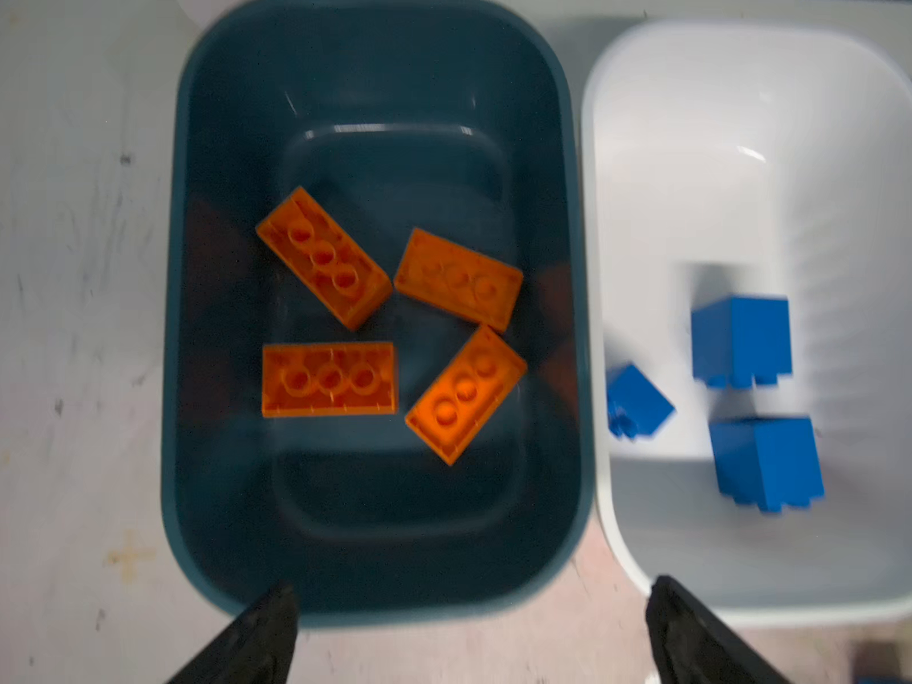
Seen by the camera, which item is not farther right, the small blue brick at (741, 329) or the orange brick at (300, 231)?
the orange brick
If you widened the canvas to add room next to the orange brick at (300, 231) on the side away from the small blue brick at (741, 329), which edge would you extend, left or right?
left
